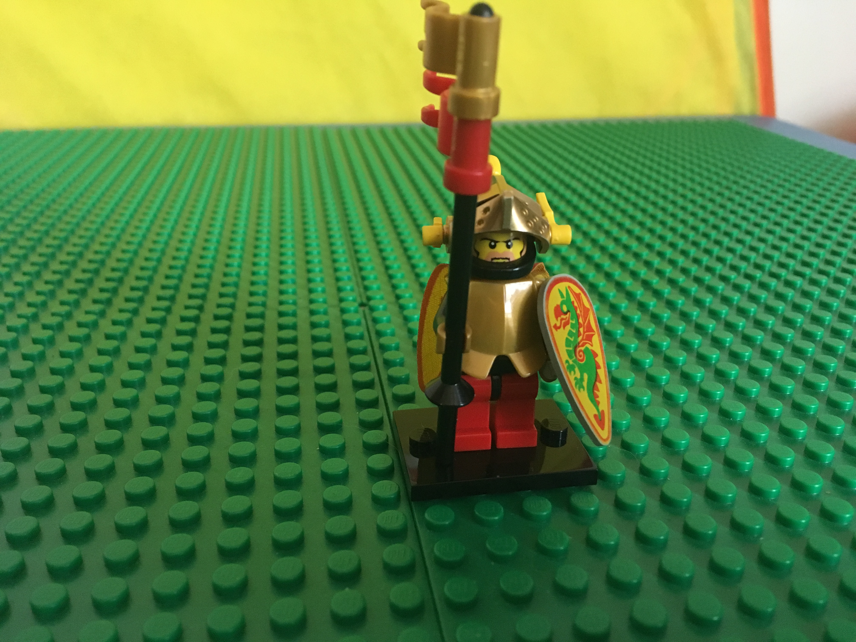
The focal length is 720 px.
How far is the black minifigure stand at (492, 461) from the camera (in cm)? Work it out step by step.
Edge pixels: (403, 456), (579, 440)
True span ~ 3.2 cm
Span in pixels = sqrt((579 - 403)**2 + (456 - 440)**2) = 177 px
Depth = focal length * true span / span in pixels = 720 * 3.2 / 177 = 13.0 cm
